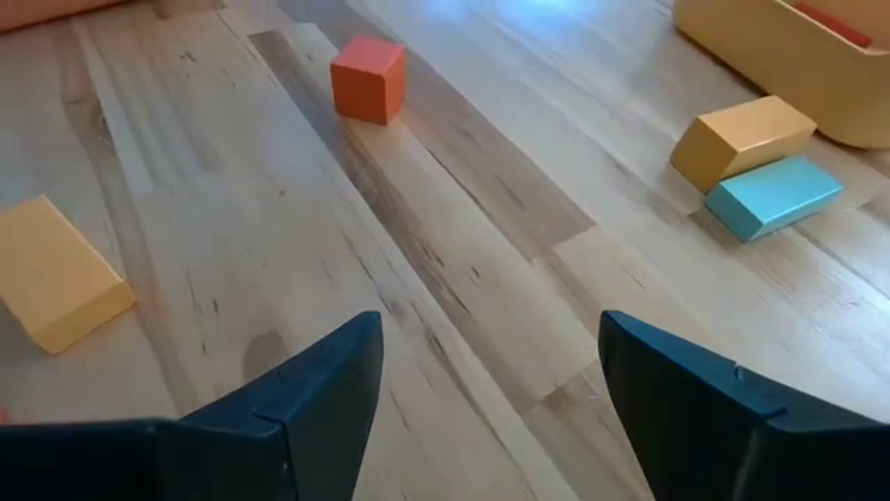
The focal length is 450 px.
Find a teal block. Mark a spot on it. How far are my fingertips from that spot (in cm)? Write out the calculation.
Where the fingertips would meet: at (497, 329), depth ~ 10.9 cm
Teal block: at (775, 195), depth ~ 21.4 cm
Forward = object depth - fingertip depth = 21.4 - 10.9 = 10.5 cm
Right of the fingertips ~ 14.2 cm
Down from the fingertips ~ -4.6 cm
Distance = sqrt(forward**2 + right**2 + down**2) = sqrt(10.5**2 + 14.2**2 + (-4.6)**2) = 18.2 cm
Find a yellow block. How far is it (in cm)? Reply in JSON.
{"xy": [57, 284], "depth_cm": 15.2}
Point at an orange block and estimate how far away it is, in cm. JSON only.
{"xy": [741, 137], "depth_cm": 21.7}
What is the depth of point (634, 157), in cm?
24.6
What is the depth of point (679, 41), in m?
0.33
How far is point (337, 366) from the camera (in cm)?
7.7
